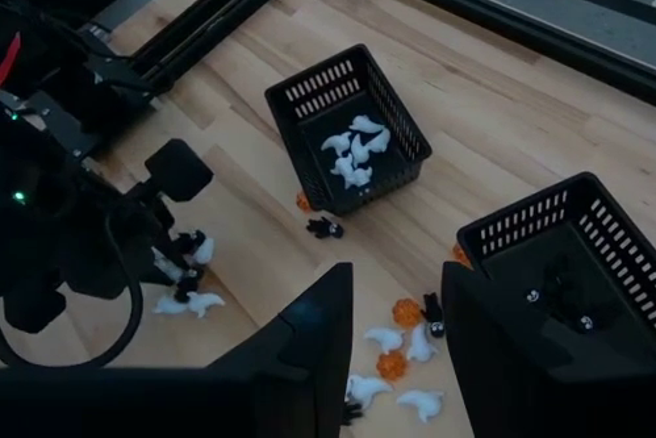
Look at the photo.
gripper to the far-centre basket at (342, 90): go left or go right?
left
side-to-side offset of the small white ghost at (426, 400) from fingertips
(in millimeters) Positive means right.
+41
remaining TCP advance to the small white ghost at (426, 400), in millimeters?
151
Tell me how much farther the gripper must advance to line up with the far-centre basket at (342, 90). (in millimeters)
380
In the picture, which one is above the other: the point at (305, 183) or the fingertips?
the point at (305, 183)
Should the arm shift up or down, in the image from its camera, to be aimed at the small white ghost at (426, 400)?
down
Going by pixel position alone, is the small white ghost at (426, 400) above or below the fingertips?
below
